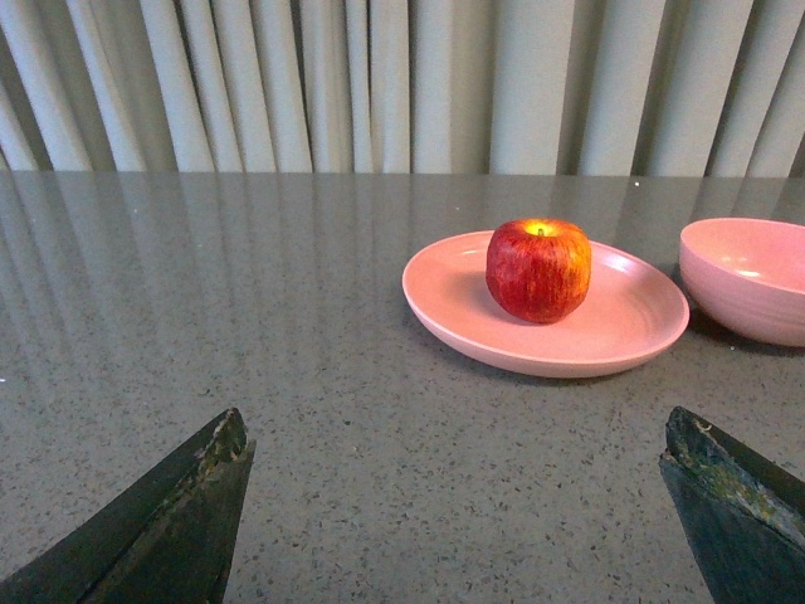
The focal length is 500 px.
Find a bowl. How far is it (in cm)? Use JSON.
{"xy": [767, 308], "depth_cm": 29.8}
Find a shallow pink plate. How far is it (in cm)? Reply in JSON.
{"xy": [633, 313], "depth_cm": 35.6}
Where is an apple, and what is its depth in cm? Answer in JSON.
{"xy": [537, 257], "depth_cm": 31.5}
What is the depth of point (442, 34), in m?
0.63
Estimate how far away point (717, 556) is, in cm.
8.4
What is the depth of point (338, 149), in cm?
70.8
